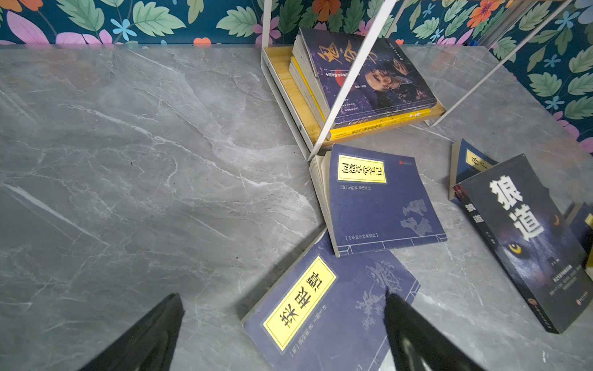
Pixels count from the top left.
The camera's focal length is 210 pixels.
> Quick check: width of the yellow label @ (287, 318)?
3.1 centimetres.
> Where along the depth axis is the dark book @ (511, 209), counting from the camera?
32.1 centimetres.
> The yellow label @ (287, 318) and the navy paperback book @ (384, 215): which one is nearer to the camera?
The yellow label.
